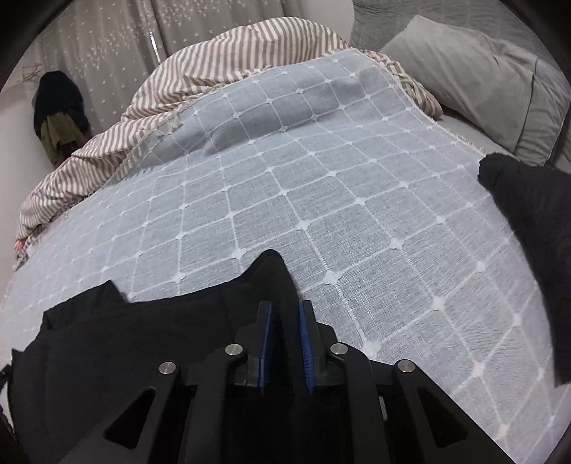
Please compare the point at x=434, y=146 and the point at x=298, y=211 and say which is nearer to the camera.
the point at x=298, y=211
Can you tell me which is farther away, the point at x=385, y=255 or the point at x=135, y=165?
the point at x=135, y=165
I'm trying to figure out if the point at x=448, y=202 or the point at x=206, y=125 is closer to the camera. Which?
the point at x=448, y=202
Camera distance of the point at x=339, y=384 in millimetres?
68 millimetres
